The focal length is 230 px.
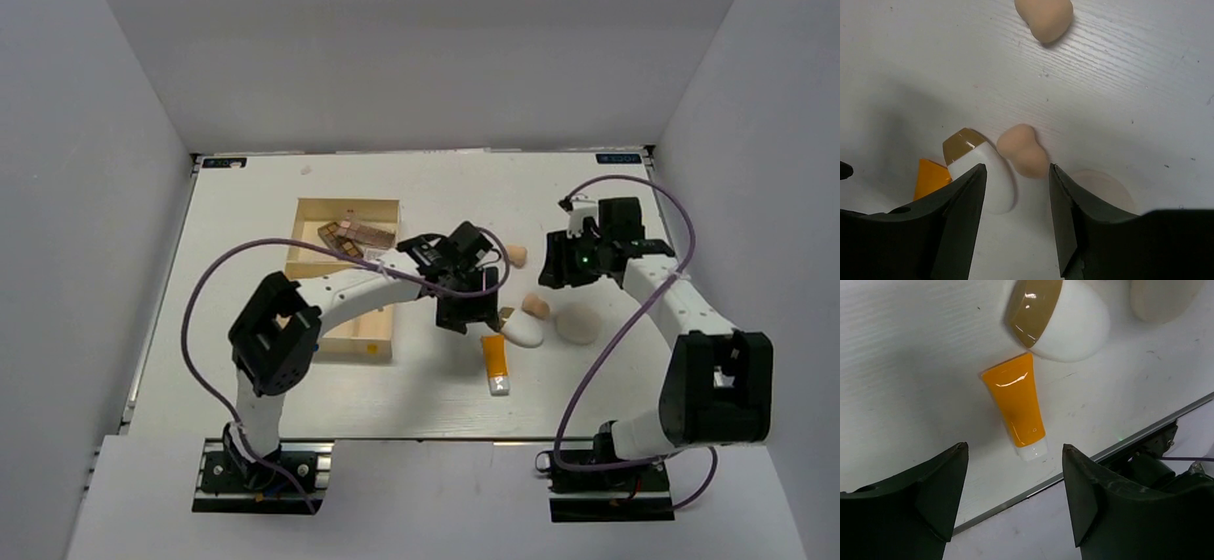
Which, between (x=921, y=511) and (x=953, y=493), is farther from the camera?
(x=953, y=493)

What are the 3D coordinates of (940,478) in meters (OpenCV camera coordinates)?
(-0.036, 0.025, 0.101)

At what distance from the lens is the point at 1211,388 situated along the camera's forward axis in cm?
39.6

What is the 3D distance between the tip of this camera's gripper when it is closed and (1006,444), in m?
0.102

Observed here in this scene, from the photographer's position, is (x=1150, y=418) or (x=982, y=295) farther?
(x=1150, y=418)

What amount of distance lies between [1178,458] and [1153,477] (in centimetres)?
15.7

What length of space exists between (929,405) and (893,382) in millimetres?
31

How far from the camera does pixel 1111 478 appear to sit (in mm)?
87

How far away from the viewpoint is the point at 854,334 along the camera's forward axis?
13.8 centimetres

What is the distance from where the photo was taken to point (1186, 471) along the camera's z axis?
0.332m

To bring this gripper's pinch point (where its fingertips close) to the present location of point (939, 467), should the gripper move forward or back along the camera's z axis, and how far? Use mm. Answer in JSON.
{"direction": "back", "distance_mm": 49}

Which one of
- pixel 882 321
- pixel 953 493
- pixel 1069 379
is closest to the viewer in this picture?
pixel 953 493

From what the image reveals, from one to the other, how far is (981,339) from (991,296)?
0.100 ft

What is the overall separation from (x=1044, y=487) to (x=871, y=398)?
9.71 inches

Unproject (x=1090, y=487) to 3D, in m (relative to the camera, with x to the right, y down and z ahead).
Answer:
(0.025, 0.024, 0.085)

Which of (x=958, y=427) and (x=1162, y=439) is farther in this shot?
(x=1162, y=439)

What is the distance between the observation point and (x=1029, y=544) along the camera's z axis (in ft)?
1.373

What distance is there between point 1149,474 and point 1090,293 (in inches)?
11.39

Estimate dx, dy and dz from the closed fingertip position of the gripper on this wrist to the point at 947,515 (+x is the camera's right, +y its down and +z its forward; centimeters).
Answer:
(-3.1, 2.9, -3.8)

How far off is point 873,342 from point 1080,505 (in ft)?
0.509

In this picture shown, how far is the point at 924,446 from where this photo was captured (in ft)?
0.673

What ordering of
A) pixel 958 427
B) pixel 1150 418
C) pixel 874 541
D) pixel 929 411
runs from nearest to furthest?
pixel 874 541, pixel 929 411, pixel 958 427, pixel 1150 418

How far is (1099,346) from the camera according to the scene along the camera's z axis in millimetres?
209

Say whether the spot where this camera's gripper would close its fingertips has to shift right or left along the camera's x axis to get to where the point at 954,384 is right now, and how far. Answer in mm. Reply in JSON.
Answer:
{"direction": "left", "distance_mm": 49}

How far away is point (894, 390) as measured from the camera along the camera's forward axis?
0.547 feet

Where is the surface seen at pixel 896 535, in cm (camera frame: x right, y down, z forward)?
(-3.7, 3.4, 6.8)

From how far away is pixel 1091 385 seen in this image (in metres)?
0.257
